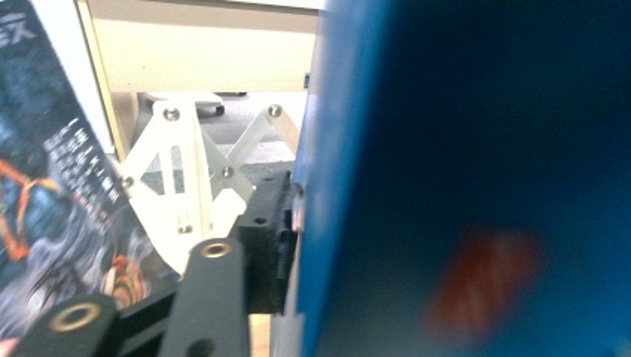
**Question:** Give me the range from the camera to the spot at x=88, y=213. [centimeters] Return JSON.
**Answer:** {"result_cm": 18.0}

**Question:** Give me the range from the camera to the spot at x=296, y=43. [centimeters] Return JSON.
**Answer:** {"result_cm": 137.9}

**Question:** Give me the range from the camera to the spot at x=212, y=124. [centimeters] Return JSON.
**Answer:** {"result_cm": 184.8}

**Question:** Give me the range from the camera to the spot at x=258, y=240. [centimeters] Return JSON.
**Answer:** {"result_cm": 7.7}

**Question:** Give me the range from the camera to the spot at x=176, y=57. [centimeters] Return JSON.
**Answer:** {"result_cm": 126.0}

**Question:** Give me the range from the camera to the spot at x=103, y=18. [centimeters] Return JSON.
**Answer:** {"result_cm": 110.7}

